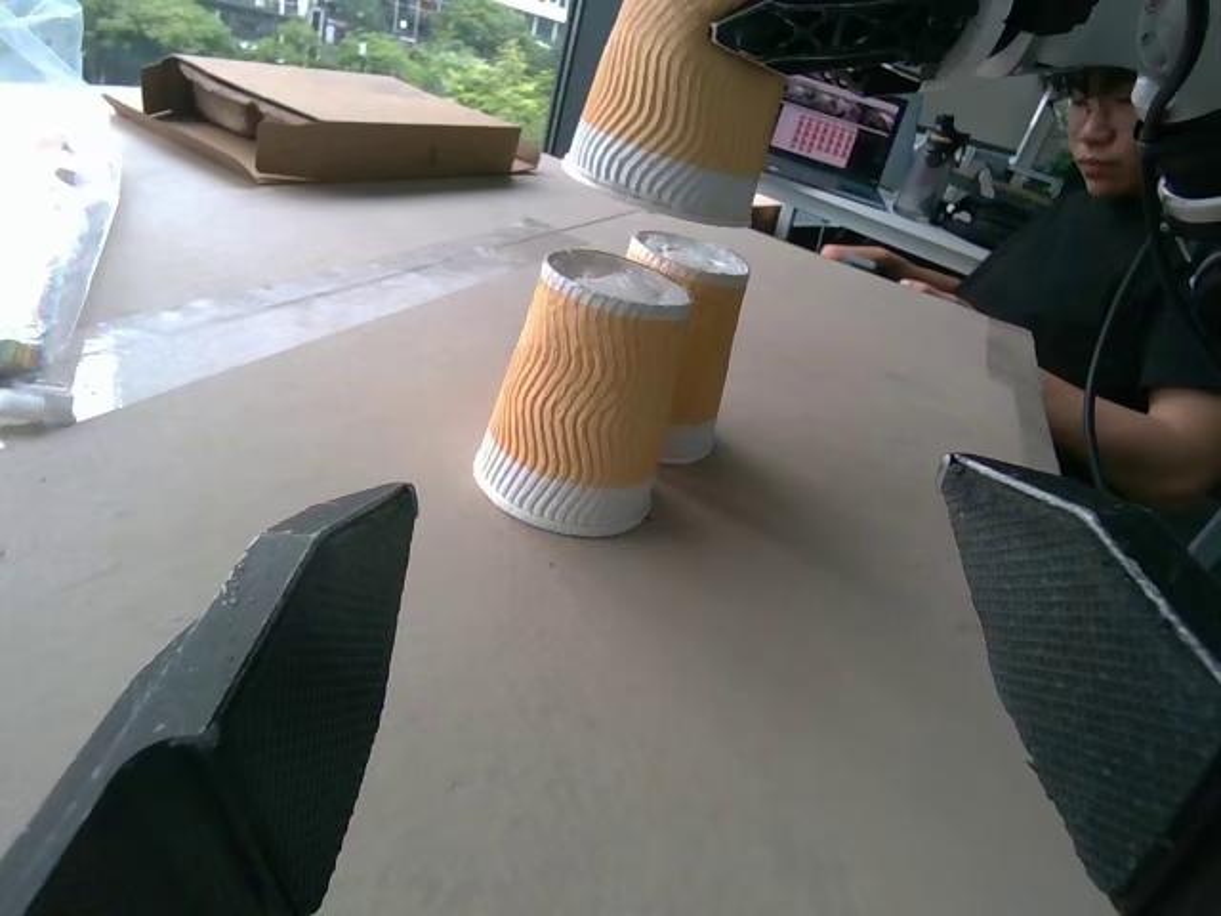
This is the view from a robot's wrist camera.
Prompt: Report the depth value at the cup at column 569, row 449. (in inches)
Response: Roughly 10.2 inches from the viewpoint.

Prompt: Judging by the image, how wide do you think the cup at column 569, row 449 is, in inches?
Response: Close to 2.3 inches.

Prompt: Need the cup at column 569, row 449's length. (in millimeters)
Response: 104 millimeters or so.

